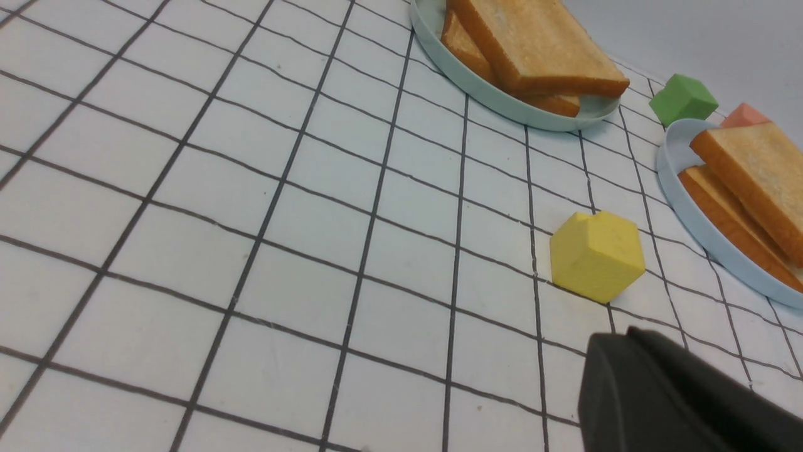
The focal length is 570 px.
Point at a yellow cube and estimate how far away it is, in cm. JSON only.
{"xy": [595, 243], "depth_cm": 29.0}
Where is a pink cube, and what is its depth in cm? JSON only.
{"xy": [745, 117], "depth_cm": 51.1}
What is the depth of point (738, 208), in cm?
41.4
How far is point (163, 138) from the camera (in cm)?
25.9
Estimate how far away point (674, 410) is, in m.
0.088
